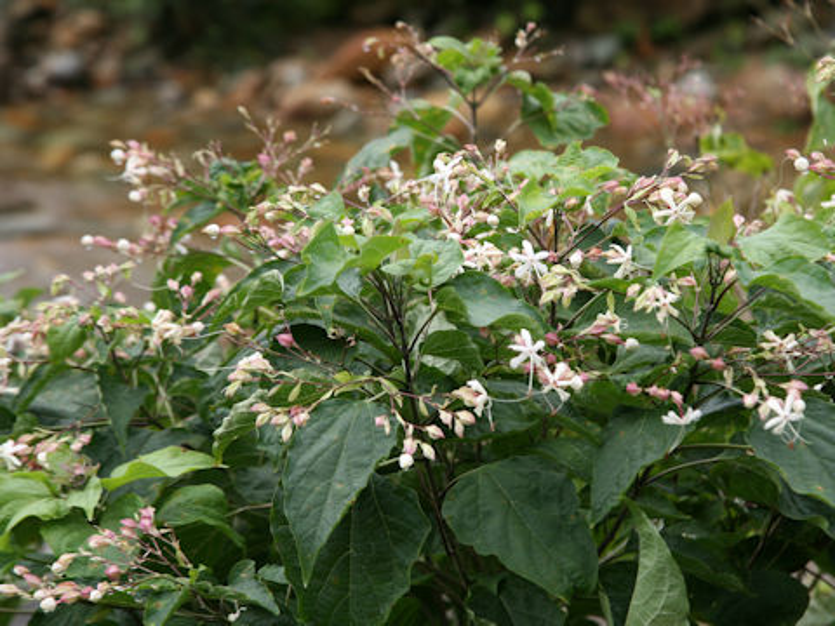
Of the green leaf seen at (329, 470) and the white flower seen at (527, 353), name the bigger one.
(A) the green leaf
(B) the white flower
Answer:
A
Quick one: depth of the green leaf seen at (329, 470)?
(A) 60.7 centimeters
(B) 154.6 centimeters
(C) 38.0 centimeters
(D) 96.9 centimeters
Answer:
D
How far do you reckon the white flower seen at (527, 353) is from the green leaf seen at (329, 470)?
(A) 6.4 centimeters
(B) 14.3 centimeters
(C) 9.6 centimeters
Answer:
B
